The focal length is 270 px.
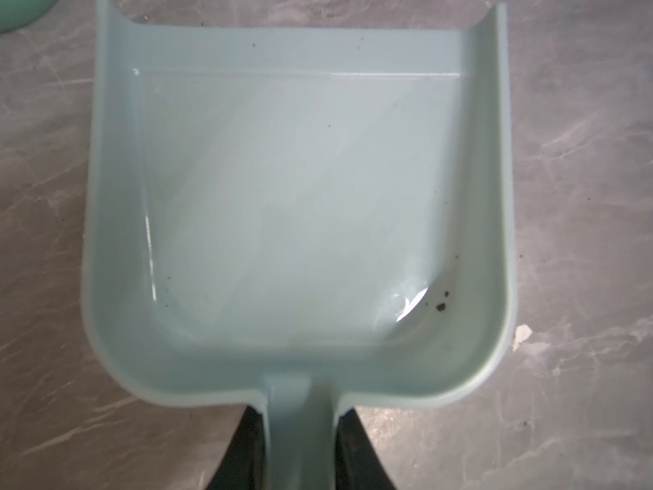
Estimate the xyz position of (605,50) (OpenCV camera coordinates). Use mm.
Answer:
(148, -98, 161)

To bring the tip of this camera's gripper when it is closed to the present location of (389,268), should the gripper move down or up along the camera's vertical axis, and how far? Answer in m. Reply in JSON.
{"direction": "up", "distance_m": 0.041}

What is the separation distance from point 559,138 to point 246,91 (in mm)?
163

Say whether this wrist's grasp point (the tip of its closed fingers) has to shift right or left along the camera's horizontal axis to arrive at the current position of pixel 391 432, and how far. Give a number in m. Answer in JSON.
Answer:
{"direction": "right", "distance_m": 0.041}

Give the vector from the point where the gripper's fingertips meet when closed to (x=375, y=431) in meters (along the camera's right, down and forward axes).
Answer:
(0.033, 0.036, 0.044)

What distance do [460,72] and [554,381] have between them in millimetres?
144

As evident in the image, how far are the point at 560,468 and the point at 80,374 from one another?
23.9 cm

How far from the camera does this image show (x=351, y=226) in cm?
9.9

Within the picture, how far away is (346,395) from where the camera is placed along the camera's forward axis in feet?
0.242

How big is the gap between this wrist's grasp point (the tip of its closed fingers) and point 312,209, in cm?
6.1

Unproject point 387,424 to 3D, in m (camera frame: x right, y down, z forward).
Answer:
(0.029, 0.082, 0.139)

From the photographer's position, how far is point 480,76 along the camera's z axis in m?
0.097

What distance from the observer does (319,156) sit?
0.319ft

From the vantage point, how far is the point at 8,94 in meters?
0.130

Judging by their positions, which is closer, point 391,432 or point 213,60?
point 213,60

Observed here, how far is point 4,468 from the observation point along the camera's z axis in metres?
0.121

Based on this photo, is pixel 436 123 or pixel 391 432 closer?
pixel 436 123

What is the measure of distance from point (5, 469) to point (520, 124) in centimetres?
30.7

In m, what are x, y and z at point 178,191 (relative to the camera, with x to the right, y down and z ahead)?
(-0.053, -0.018, 0.092)

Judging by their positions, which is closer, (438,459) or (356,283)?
(356,283)

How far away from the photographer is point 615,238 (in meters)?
0.156

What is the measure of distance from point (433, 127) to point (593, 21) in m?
0.143

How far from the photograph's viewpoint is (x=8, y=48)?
0.131 metres

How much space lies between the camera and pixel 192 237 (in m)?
0.093
